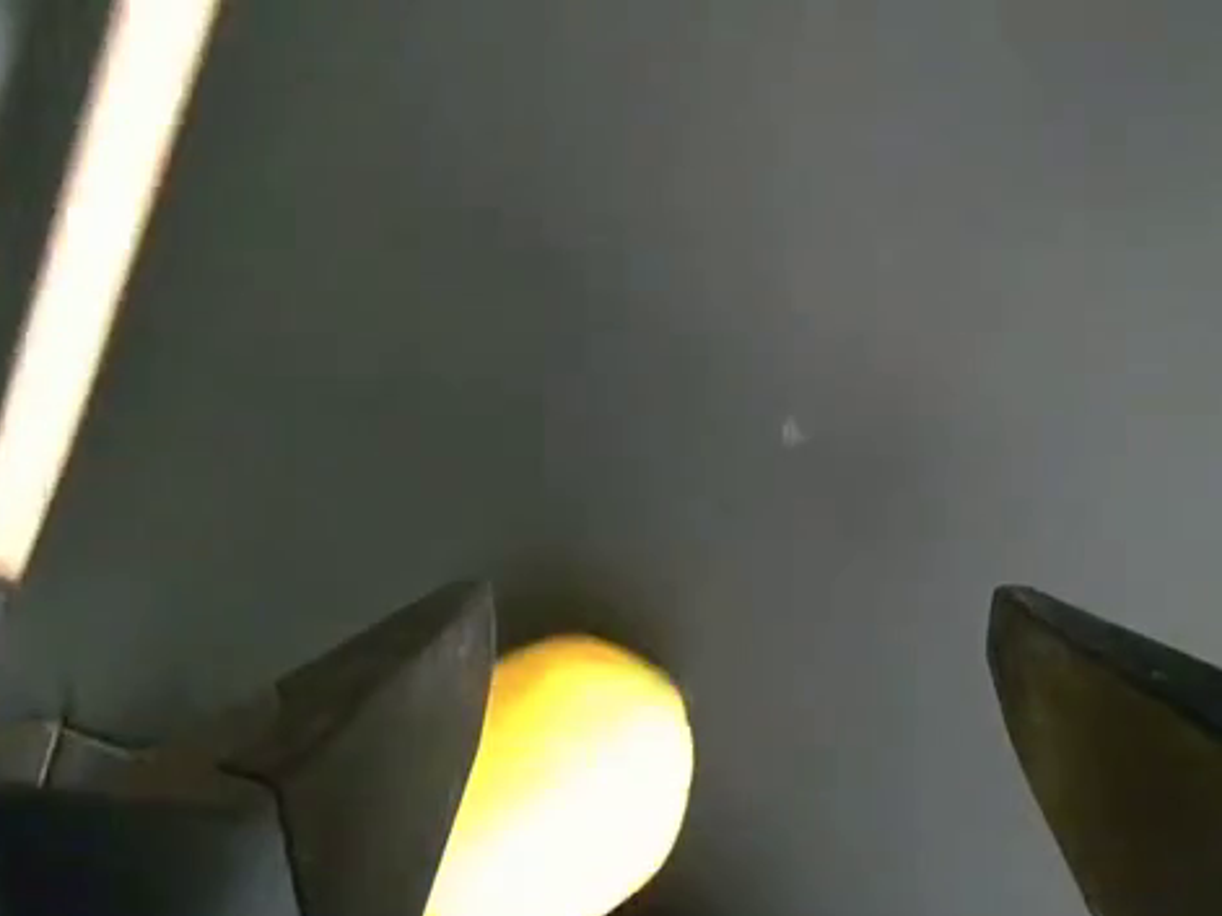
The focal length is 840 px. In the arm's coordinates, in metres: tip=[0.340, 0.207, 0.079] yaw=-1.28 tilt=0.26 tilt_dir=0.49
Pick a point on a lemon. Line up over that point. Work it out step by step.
Lemon: pixel (572, 792)
Spot straight below the gripper: (738, 517)
Error right in the picture ~ -0.032 m
Error up in the picture ~ -0.050 m
Picture right, in the arm's axes = (cos(yaw), sin(yaw)) = (cos(-1.28), sin(-1.28)) = (0.287, -0.958)
Picture up, in the arm's axes = (-sin(yaw), cos(yaw)) = (0.958, 0.287)
Move = error right * picture right + error up * picture up = -0.032 * (0.287, -0.958) + (-0.050) * (0.958, 0.287) = (-0.057, 0.016) m
New position = tip + move = (0.340, 0.207) + (-0.057, 0.016) = (0.283, 0.223) m
Distance to move = sqrt((-0.057)**2 + 0.016**2) = 0.059 m
Lined up before the move (within 0.02 m)? 0.059 >= 0.02, so no
